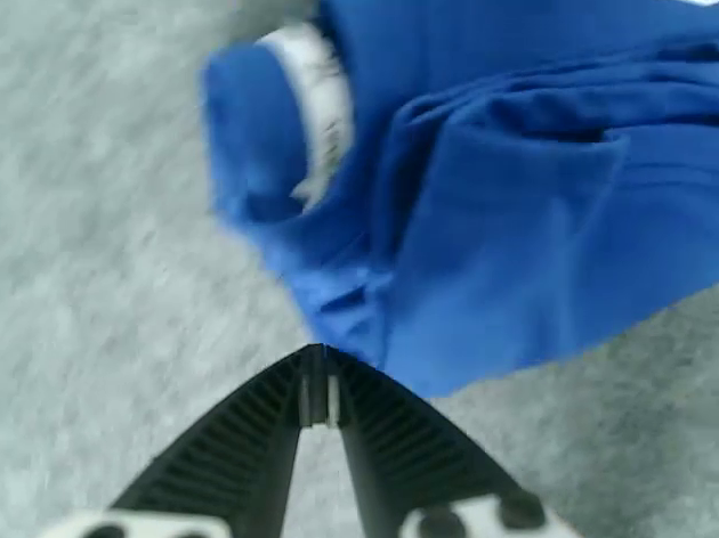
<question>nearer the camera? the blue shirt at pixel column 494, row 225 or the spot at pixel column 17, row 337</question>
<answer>The blue shirt at pixel column 494, row 225.</answer>
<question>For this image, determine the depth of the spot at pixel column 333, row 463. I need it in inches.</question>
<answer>7.5 inches.</answer>
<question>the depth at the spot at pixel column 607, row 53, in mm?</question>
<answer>144 millimeters.</answer>
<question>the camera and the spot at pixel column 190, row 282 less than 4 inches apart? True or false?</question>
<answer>False.</answer>
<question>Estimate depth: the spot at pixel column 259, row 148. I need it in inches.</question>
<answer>5.2 inches.</answer>
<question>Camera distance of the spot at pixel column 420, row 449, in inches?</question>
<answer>3.6 inches.</answer>
